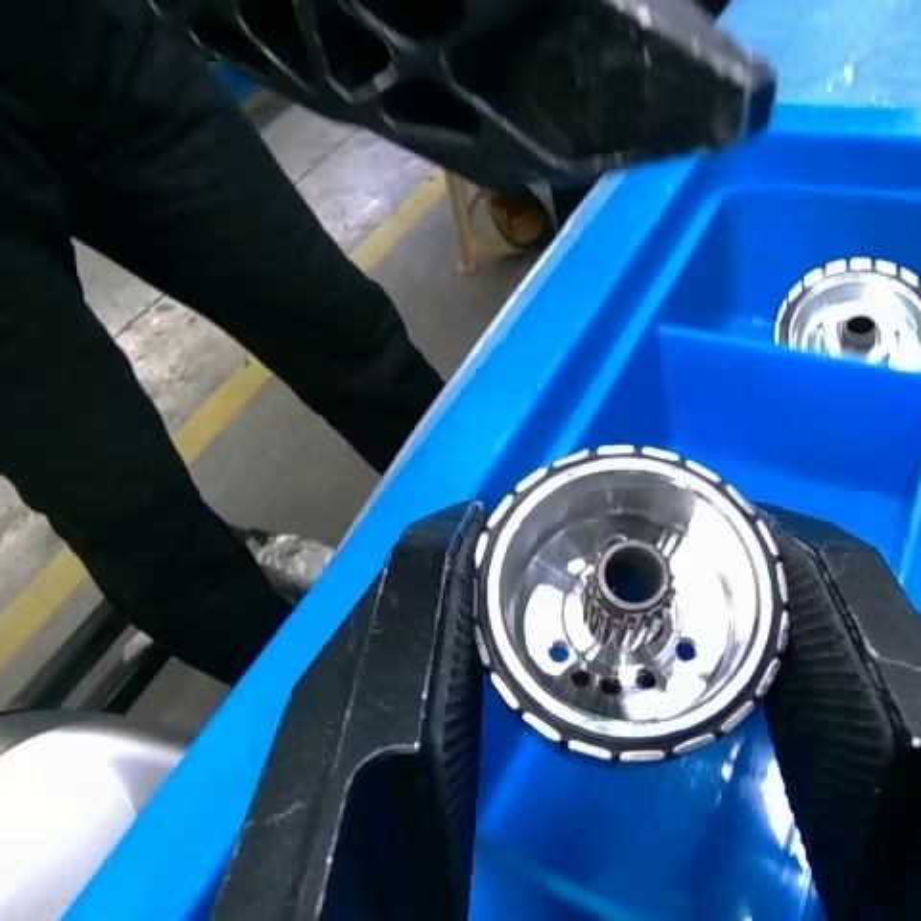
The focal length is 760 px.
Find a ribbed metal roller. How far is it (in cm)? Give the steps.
Pixel: (634, 618)
Endpoints: (632, 448), (632, 760)
Apparent span = 760 - 448 = 312 px
Physical span ≈ 3.6 cm
Distance from the camera = focal length · physical span / apparent span = 760 · 3.6 / 312 = 8.8 cm
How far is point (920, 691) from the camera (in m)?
0.062
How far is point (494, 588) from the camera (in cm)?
8.5
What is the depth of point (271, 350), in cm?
72.8
